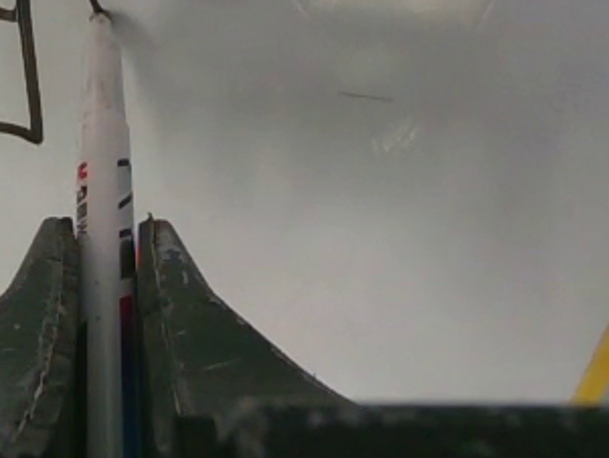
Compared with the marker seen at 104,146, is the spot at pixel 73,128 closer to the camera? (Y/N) N.
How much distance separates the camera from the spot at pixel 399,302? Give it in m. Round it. About 0.22 metres.
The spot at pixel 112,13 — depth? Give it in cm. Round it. About 17 centimetres.
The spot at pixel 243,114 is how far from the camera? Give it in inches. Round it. About 7 inches.
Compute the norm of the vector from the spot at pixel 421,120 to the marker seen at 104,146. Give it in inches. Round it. About 3 inches.
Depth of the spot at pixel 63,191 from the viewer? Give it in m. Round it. About 0.20 metres.
